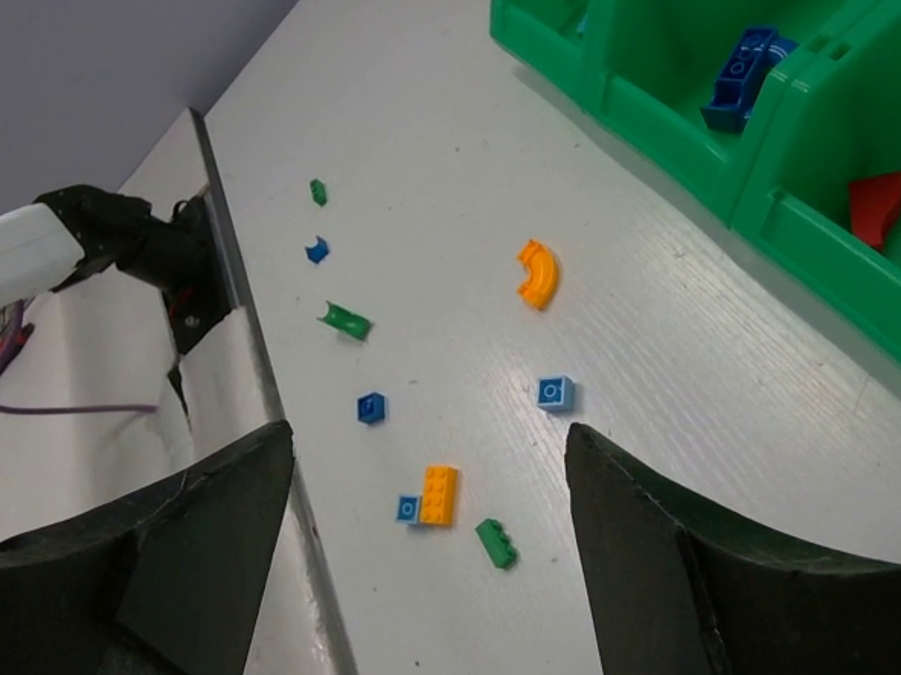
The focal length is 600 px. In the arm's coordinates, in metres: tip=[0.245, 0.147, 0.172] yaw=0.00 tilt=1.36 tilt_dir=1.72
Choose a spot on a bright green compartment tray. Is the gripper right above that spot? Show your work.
Bright green compartment tray: at (644, 64)
Where the gripper would land: (650, 530)
Gap right in the picture ≈ 0.043 m
Gap up in the picture ≈ 0.234 m
Picture right, in the arm's axes = (cos(yaw), sin(yaw)) = (cos(0.00), sin(0.00)) = (1.000, 0.000)
Picture up, in the arm's axes = (-sin(yaw), cos(yaw)) = (0.000, 1.000)
Move = gap right × picture right + gap up × picture up = 0.043 × (1.000, 0.000) + 0.234 × (0.000, 1.000) = (0.043, 0.234) m
New position = tip + move = (0.245, 0.147) + (0.043, 0.234) = (0.288, 0.381) m
Length of the move = √(0.043² + 0.234²) = 0.238 m
Lined up (within 0.02 m)? 0.238 ≥ 0.02, so no
